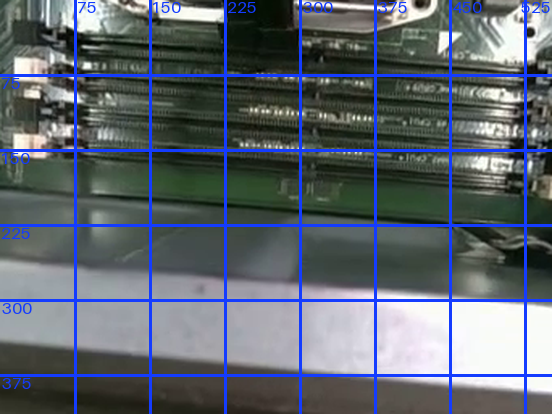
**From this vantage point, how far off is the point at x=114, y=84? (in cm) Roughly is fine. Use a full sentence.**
Relative to the camera, the point at x=114, y=84 sits at a depth of 20 cm.

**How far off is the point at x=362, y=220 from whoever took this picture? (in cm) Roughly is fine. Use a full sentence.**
The point at x=362, y=220 has a depth from the camera of 19 cm.

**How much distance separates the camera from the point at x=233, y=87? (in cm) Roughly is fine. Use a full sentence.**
The point at x=233, y=87 sits 19 cm from the camera.

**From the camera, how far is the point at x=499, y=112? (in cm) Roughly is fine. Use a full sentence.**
The point at x=499, y=112 is at a depth of 19 cm.

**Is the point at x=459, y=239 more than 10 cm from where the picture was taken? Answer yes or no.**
Yes.

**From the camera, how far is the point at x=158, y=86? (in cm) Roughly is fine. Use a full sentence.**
The point at x=158, y=86 sits 20 cm from the camera.

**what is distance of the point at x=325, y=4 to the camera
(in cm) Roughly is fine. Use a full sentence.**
The camera is separated from the point at x=325, y=4 by 19 cm.

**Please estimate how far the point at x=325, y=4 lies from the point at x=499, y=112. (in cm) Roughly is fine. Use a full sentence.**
A string stretched from the point at x=325, y=4 to the point at x=499, y=112 would measure 6 cm.

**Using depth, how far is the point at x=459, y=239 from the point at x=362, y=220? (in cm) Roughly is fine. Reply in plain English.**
Straight-line distance, the point at x=459, y=239 to the point at x=362, y=220: 3 cm.

